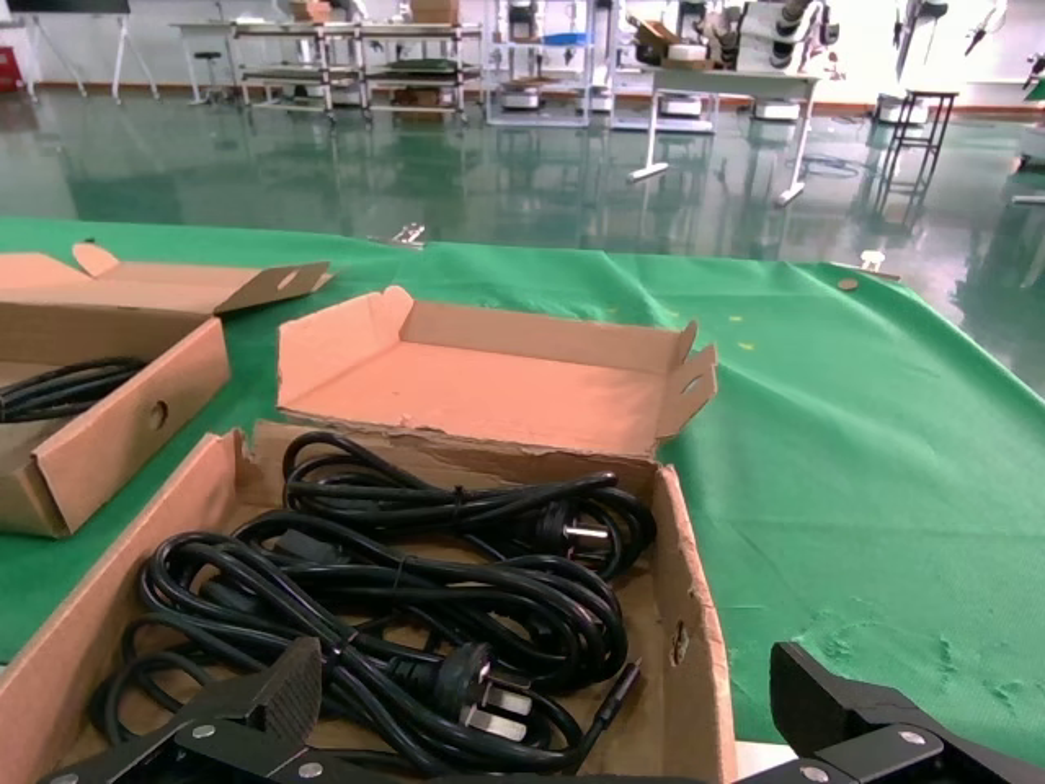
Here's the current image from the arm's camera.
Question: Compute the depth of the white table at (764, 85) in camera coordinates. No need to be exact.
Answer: around 286 cm

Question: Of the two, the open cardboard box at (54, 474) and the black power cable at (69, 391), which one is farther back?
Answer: the black power cable

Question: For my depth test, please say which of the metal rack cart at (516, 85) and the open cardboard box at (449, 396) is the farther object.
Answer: the metal rack cart

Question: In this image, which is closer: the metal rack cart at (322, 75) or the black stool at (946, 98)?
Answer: the black stool

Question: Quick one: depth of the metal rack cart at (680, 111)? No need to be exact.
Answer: around 430 cm

